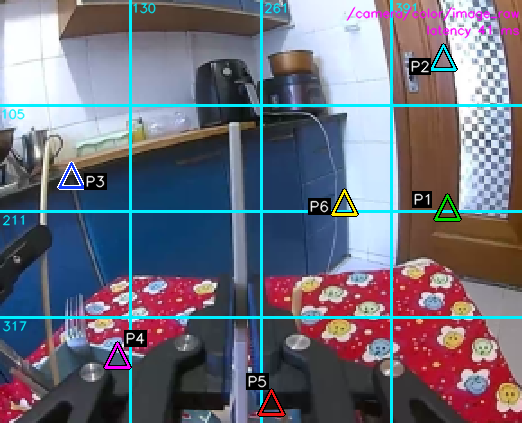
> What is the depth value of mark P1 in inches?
Mark P1 sits about 48.0 in away.
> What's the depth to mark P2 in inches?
That's 39.6 in.
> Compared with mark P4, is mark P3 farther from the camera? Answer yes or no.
yes
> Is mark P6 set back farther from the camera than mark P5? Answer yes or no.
yes
